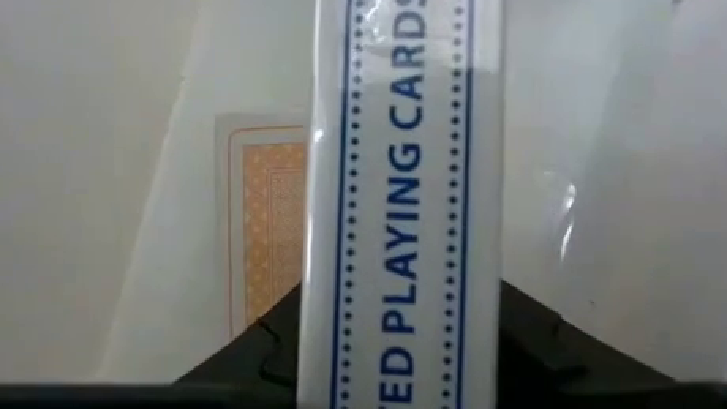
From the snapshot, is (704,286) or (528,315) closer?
(528,315)

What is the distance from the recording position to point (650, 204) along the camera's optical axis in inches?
4.98

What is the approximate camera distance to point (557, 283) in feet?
0.414

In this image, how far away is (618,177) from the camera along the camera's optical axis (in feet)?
0.412

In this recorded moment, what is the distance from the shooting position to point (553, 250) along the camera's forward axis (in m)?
0.126

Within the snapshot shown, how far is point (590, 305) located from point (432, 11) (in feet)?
0.310

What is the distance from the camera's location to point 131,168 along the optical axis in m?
0.139

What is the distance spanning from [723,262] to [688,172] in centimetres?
2.3

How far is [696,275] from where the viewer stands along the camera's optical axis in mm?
125

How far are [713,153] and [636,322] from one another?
4.5 centimetres

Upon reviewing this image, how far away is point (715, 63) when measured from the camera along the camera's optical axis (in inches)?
4.91

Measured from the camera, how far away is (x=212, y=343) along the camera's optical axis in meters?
0.138

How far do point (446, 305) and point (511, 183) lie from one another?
75 mm

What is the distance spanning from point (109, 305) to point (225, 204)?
0.149 ft

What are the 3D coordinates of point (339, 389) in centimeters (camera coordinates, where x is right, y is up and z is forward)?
(-0.3, -2.0, 5.7)

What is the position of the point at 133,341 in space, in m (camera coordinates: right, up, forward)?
(-0.065, -0.039, 0.143)

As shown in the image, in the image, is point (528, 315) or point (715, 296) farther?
point (715, 296)

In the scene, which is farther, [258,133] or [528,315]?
[258,133]

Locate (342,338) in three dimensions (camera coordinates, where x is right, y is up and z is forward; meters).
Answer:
(-0.002, -0.015, 0.057)

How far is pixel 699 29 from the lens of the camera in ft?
0.411

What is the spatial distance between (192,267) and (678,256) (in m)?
0.123
